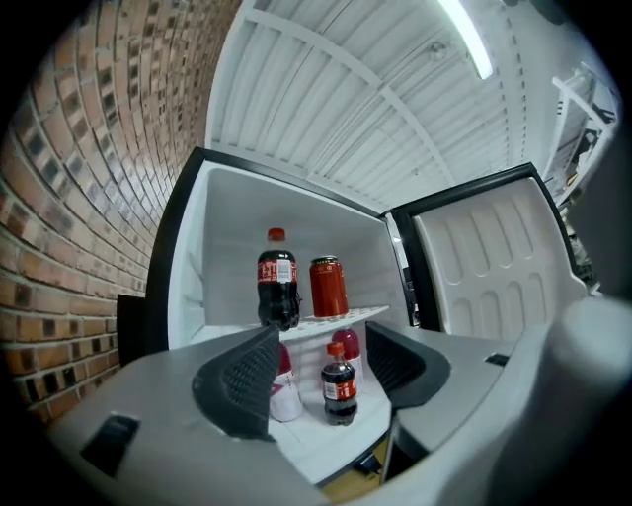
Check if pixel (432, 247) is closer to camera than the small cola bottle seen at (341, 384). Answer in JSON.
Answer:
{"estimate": false}
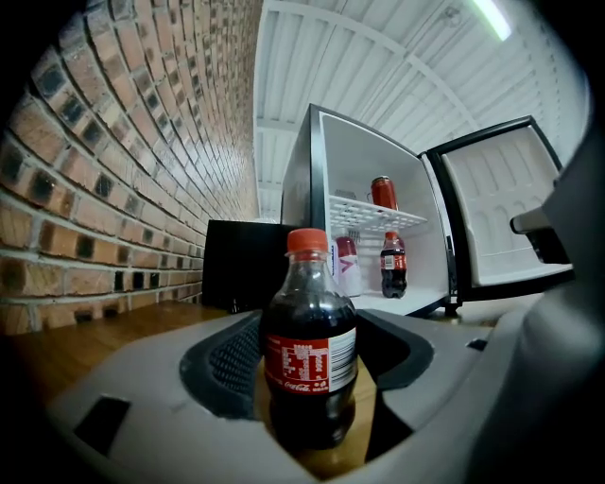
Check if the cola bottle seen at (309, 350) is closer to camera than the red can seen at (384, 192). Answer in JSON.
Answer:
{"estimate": true}
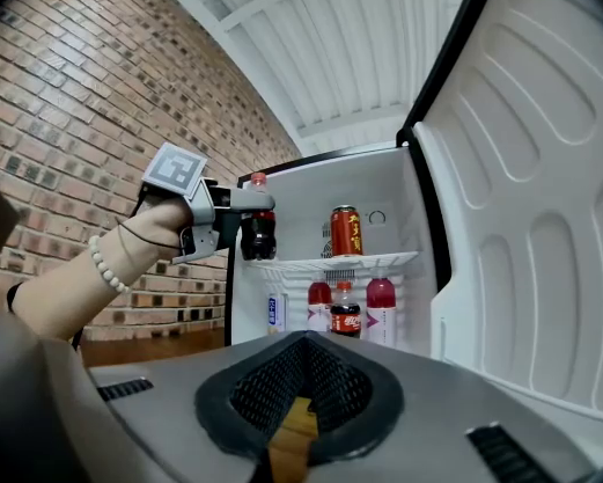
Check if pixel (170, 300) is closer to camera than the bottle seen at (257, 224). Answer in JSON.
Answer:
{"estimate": false}
